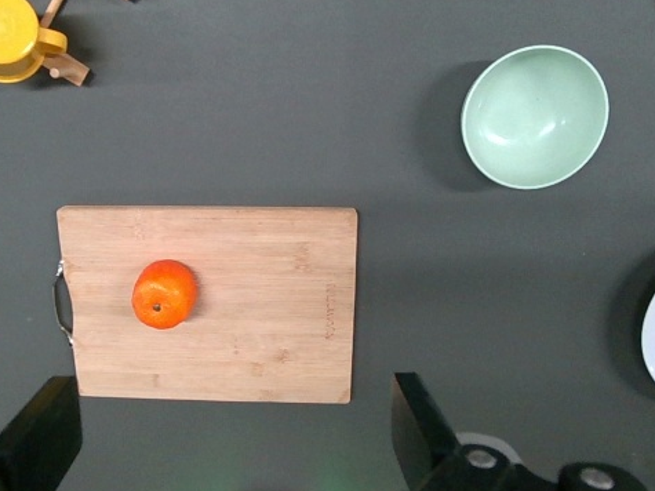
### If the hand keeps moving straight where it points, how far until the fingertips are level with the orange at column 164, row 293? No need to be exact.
Roughly 0.38 m.

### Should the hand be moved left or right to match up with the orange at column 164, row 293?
Left.

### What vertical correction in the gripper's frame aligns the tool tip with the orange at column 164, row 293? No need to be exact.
Down 0.06 m.

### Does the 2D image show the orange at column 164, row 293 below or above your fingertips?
Above.

